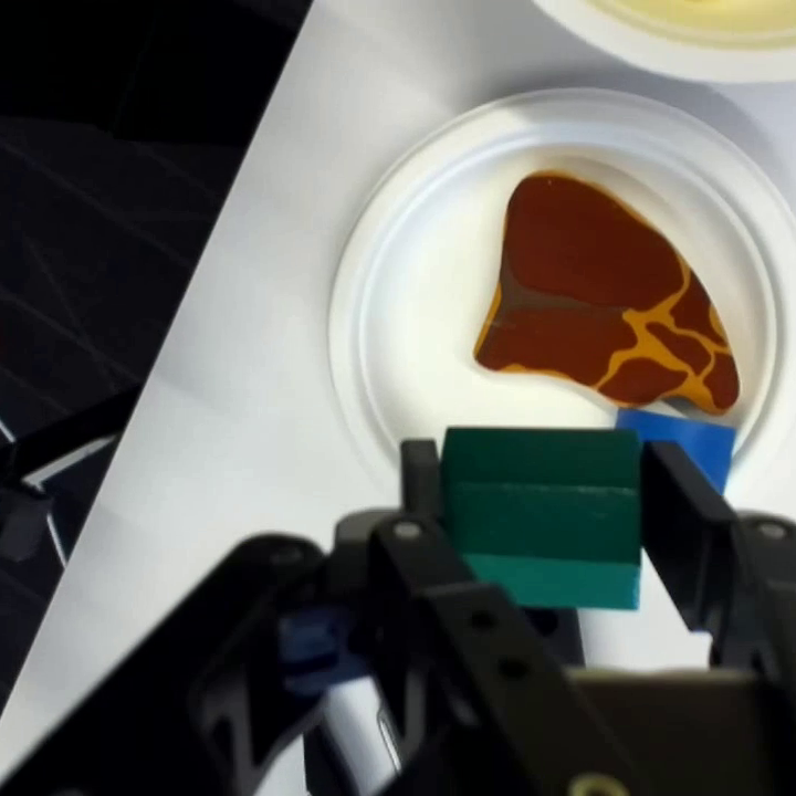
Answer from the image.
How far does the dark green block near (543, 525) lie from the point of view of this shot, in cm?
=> 16.6
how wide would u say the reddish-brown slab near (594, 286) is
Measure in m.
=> 0.068
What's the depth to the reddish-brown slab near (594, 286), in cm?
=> 24.5
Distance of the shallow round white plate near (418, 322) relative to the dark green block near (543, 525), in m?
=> 0.118
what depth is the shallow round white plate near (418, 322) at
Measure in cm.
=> 26.9
